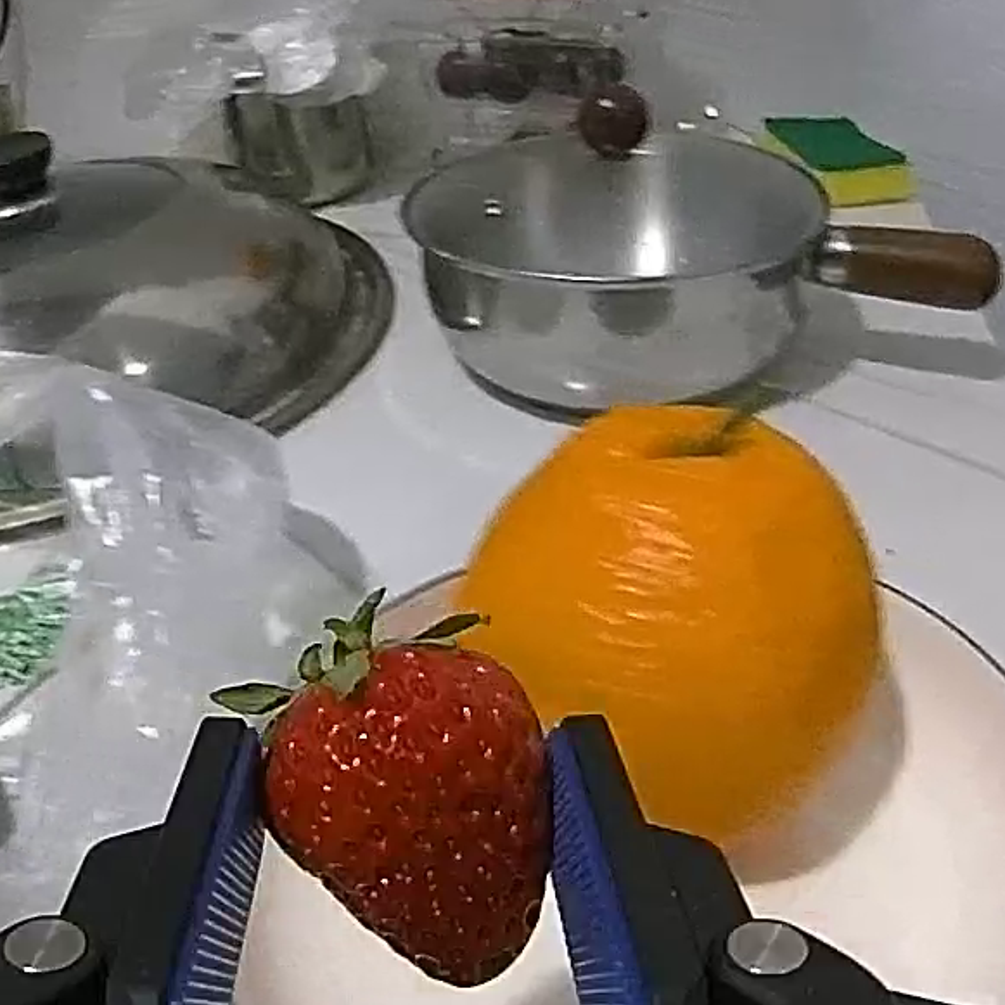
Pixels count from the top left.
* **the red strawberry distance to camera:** 4 inches
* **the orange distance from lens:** 7 inches
